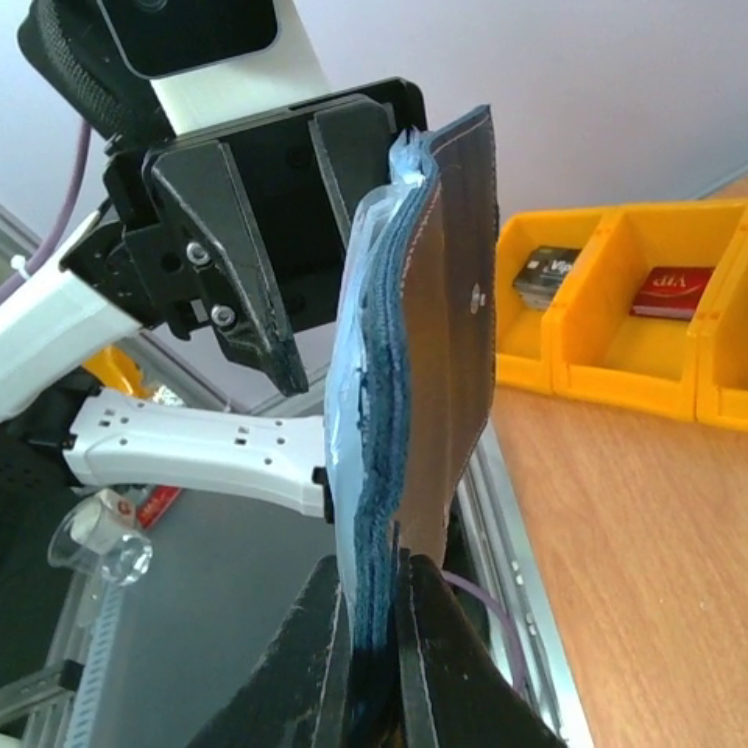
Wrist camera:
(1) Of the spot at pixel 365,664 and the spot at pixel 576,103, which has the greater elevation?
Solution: the spot at pixel 365,664
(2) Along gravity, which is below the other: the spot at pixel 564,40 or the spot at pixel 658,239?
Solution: the spot at pixel 658,239
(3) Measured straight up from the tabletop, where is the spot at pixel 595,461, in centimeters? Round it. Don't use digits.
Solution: zero centimetres
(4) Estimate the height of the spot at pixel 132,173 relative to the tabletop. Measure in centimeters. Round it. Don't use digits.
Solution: forty centimetres
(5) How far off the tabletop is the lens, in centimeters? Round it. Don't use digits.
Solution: forty-three centimetres
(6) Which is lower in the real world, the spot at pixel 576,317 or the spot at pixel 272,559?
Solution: the spot at pixel 272,559
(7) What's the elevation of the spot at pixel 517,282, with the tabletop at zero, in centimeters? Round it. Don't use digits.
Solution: four centimetres
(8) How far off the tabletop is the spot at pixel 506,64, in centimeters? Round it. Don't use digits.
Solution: twenty centimetres
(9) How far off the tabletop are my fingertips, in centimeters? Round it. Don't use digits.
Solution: thirty-six centimetres
